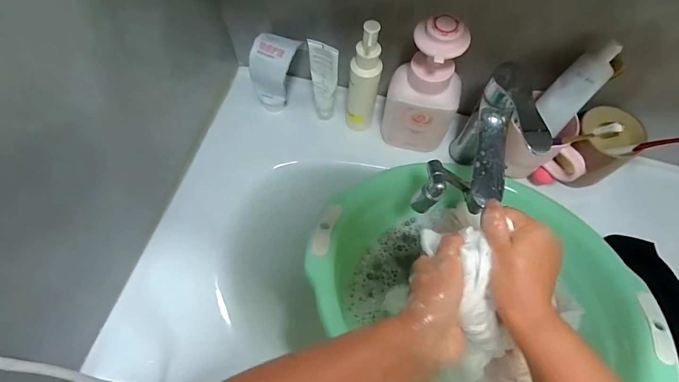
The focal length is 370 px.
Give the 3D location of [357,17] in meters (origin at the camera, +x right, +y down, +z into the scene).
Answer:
(0.025, -0.245, 0.521)

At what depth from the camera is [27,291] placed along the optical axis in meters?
0.349

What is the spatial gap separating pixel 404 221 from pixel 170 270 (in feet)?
1.094

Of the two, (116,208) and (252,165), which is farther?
(252,165)

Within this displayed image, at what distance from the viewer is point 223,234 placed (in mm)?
537

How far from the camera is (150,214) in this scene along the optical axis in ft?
1.597

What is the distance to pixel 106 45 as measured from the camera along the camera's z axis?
36.2 centimetres

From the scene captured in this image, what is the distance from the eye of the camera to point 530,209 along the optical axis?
510 millimetres

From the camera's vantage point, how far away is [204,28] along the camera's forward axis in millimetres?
511

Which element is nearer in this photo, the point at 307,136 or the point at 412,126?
the point at 412,126

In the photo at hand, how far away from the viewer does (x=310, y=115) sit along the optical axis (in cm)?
61.0

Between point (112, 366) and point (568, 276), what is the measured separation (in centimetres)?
56.9

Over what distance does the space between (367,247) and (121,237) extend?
323 millimetres

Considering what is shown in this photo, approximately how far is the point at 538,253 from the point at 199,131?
46.4cm

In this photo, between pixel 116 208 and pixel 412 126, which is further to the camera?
pixel 412 126

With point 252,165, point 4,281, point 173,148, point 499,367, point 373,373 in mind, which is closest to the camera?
point 373,373

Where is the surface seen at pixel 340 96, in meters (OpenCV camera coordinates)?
(0.001, -0.153, 0.599)

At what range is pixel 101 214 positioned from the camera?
16.60 inches

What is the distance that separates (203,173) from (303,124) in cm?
17.6

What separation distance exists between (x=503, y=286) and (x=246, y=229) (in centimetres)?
37.7

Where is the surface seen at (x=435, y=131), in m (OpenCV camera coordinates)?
(0.132, -0.082, 0.507)

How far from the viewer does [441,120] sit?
0.488 metres

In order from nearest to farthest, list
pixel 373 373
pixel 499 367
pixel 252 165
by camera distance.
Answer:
pixel 373 373, pixel 499 367, pixel 252 165
